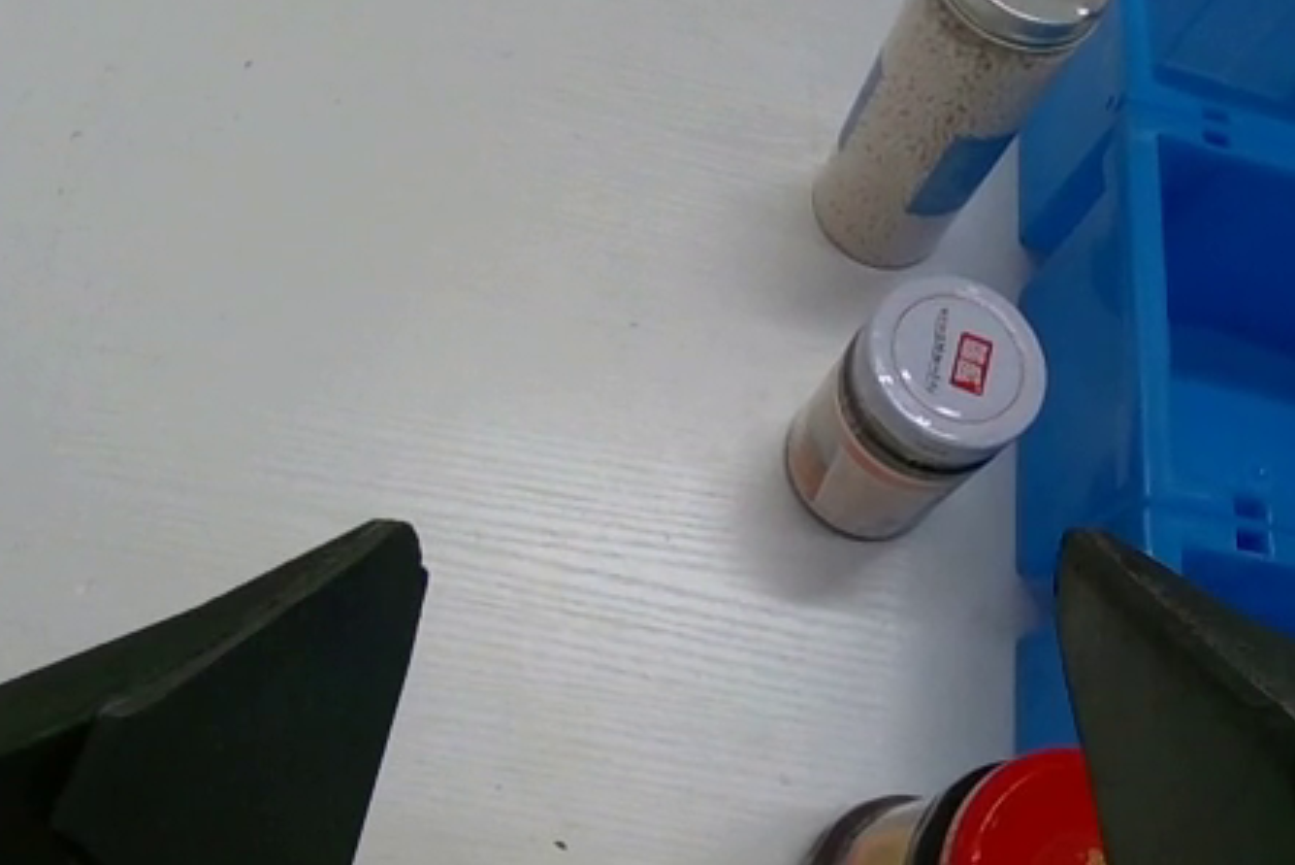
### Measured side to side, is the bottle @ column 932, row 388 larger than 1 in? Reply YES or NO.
YES

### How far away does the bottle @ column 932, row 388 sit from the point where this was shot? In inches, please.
roughly 13.9 in

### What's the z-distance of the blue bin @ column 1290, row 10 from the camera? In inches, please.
roughly 21.0 in

